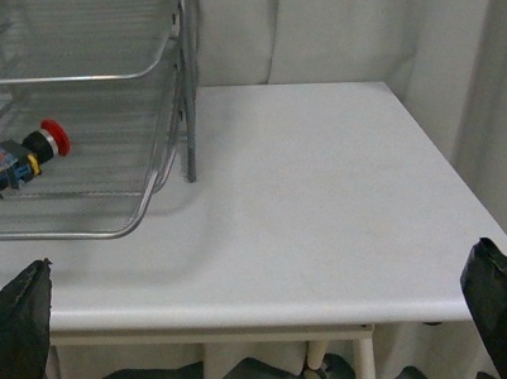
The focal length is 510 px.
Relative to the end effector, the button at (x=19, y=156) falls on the left.
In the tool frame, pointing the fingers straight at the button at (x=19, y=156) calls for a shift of 159 millimeters left and 150 millimeters down.
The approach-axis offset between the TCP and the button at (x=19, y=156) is 293 millimeters.
